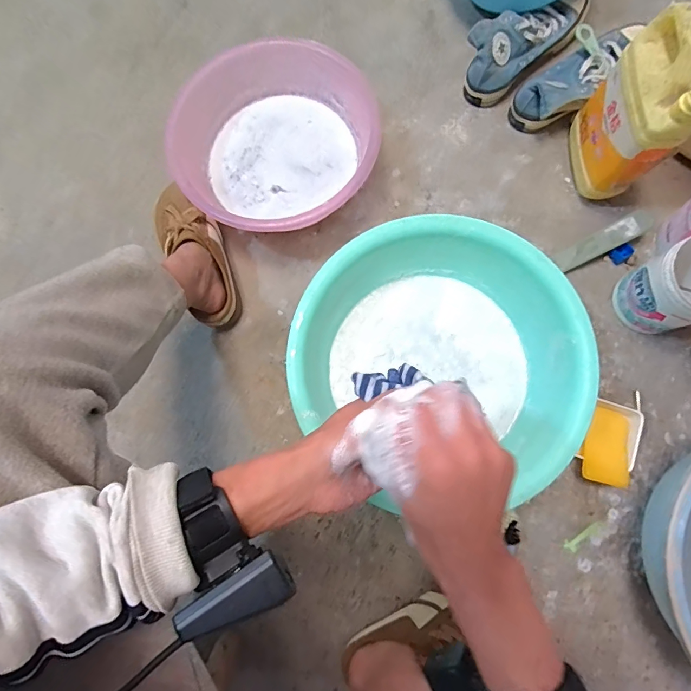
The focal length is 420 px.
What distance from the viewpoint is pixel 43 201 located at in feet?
2.320

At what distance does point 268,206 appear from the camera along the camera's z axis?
0.666m

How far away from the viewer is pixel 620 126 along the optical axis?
1.837 ft

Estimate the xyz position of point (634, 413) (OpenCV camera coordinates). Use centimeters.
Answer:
(40.4, 9.5, 58.2)

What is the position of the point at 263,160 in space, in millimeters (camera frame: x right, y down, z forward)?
(-135, -303, 683)

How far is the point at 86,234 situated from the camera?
71.3 cm

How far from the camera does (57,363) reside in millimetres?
291

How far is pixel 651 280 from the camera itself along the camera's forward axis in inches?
22.00

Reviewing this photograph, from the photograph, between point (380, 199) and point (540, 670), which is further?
point (380, 199)

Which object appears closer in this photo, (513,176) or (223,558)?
(223,558)

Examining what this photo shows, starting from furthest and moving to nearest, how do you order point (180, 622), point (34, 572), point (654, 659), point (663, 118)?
1. point (654, 659)
2. point (663, 118)
3. point (180, 622)
4. point (34, 572)

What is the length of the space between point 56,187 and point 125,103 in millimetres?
190

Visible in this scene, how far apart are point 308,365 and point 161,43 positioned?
2.253 feet

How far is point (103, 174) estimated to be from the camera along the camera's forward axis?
0.731 meters

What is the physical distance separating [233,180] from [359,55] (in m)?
0.340

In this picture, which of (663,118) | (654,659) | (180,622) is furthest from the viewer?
(654,659)

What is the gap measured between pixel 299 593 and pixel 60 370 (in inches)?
18.30

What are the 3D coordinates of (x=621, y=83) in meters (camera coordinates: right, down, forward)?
(0.368, -0.350, 0.556)

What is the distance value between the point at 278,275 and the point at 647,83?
0.549 m

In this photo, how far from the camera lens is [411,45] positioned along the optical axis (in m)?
0.759

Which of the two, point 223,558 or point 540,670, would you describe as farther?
point 223,558

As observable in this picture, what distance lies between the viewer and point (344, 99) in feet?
2.174

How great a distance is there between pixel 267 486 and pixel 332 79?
0.624 m
